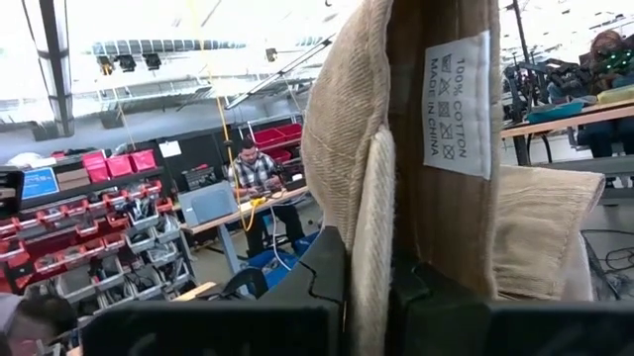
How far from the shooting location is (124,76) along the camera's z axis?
366.3 cm

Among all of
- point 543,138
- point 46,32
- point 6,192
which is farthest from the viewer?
point 543,138

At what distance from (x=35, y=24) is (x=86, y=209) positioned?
129.7cm

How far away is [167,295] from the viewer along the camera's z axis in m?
2.205

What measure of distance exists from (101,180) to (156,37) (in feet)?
7.138

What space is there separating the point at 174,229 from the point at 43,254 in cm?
73.7

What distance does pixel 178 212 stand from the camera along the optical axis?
7.857ft

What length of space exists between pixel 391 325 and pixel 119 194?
8.011 feet

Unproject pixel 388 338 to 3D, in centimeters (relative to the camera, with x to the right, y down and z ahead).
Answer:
(1.5, 3.4, 6.9)

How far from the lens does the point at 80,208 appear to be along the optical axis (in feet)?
6.547

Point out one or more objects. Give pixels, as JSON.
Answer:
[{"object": "white care label", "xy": [456, 103]}]

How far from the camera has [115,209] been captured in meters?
2.095

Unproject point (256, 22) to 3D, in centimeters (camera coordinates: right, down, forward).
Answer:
(-82.6, -212.8, 426.0)

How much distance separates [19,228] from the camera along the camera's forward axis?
1.843 meters

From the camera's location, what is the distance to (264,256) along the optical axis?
3.040 meters

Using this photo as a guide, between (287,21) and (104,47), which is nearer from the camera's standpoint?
(104,47)

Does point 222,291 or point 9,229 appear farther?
point 9,229

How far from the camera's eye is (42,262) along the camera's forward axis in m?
1.893
